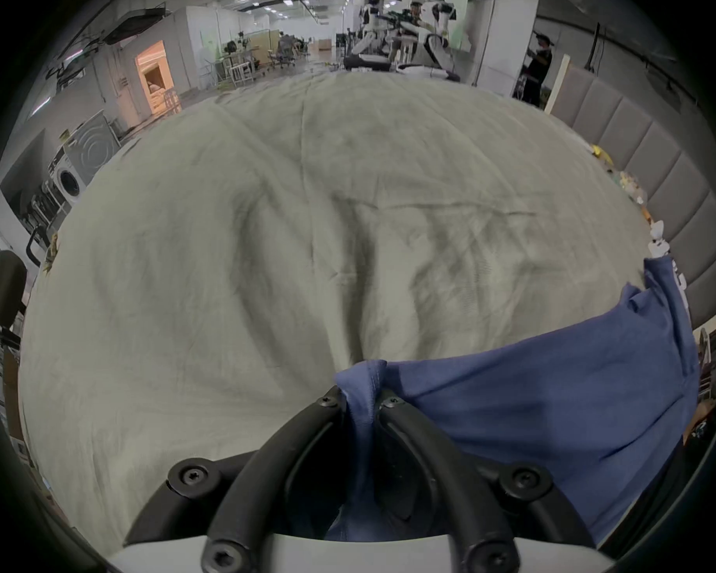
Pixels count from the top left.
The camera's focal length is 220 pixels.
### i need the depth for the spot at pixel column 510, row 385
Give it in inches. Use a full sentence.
The z-distance from the camera to the spot at pixel column 510, row 385 is 3.6 inches.

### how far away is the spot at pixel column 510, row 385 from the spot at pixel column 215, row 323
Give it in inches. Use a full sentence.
The spot at pixel column 215, row 323 and the spot at pixel column 510, row 385 sit about 6.4 inches from each other.

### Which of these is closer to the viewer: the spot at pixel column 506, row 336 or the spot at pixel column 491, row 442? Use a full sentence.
Measured from the camera, the closer of the spot at pixel column 506, row 336 and the spot at pixel column 491, row 442 is the spot at pixel column 491, row 442.

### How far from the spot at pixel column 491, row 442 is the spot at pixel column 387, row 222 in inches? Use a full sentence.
The vector from the spot at pixel column 387, row 222 to the spot at pixel column 491, row 442 has a length of 5.5 inches.

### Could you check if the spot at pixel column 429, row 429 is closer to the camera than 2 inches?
No.

